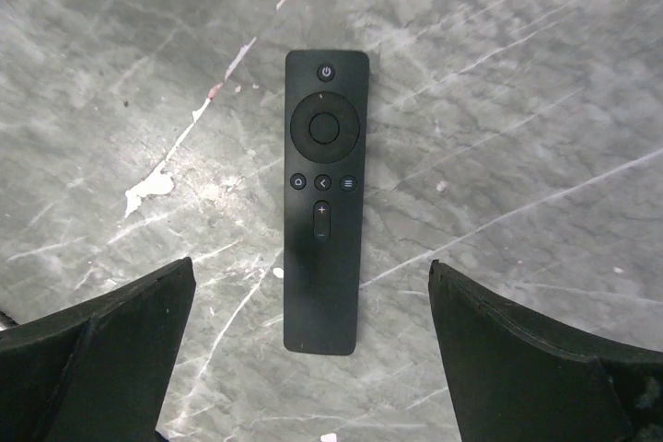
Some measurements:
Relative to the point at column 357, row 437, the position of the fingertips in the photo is higher.
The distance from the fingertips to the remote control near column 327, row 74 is 3 inches.
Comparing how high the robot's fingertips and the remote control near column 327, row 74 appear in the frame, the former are lower.
